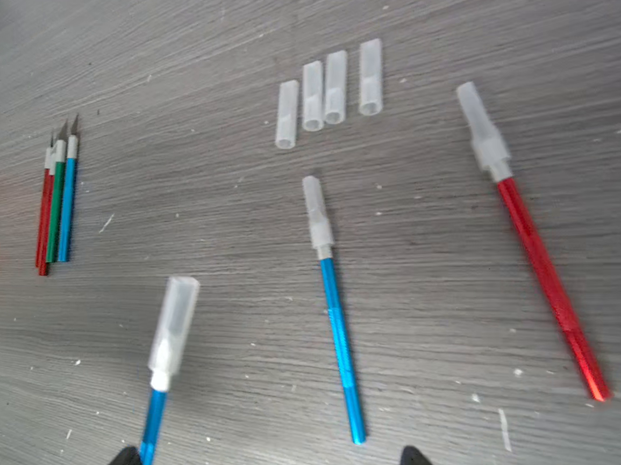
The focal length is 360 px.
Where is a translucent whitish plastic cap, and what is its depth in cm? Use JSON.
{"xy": [489, 144], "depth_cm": 17.2}
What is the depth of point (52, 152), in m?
0.373
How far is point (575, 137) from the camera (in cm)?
16.4
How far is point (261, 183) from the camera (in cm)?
24.7
